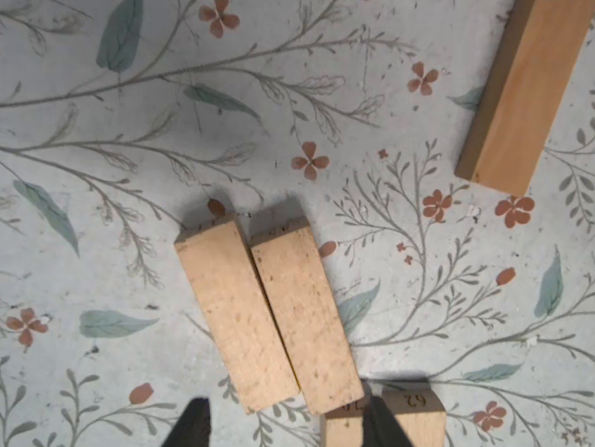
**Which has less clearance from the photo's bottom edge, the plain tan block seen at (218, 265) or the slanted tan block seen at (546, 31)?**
The plain tan block

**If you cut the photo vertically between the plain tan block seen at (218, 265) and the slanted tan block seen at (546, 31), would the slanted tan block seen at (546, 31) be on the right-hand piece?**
Yes

